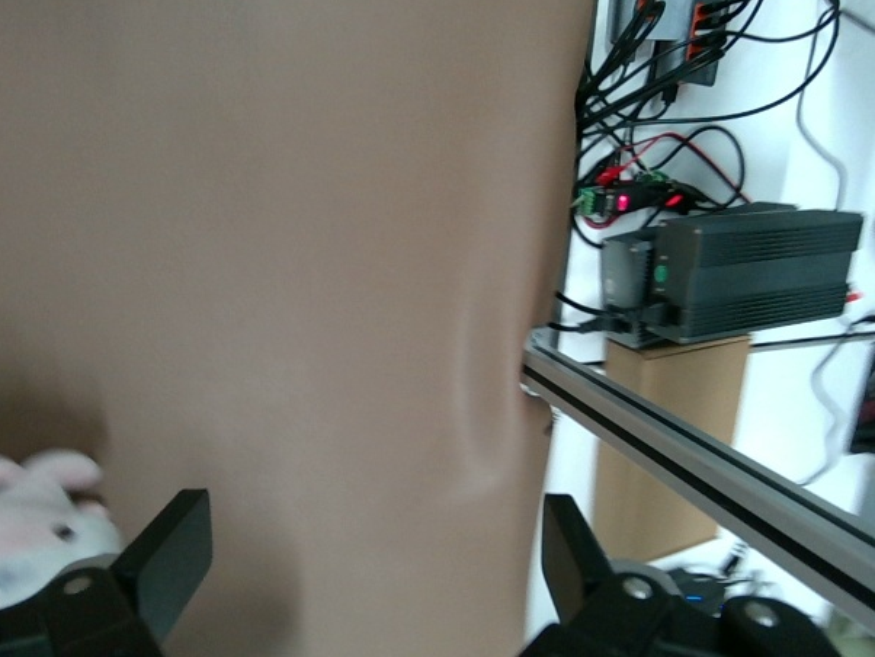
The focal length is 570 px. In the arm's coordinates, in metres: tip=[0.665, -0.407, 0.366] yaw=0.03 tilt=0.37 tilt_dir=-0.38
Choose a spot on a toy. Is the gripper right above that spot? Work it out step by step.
Toy: pixel (18, 529)
Going straight down, the gripper lands at: (265, 296)
Offset right in the image ≈ -0.181 m
Offset up in the image ≈ -0.122 m
Image right, in the arm's axes = (cos(yaw), sin(yaw)) = (cos(0.03), sin(0.03)) = (1.000, 0.030)
Image up, in the arm's axes = (-sin(yaw), cos(yaw)) = (-0.030, 1.000)
Move = offset right × image right + offset up × image up = -0.181 × (1.000, 0.030) + (-0.122) × (-0.030, 1.000) = (-0.177, -0.127) m
New position = tip + move = (0.665, -0.407) + (-0.177, -0.127) = (0.488, -0.534) m
Distance to move = √((-0.177)² + (-0.127)²) = 0.218 m
Lined up (within 0.02 m)? 0.218 ≥ 0.02, so no
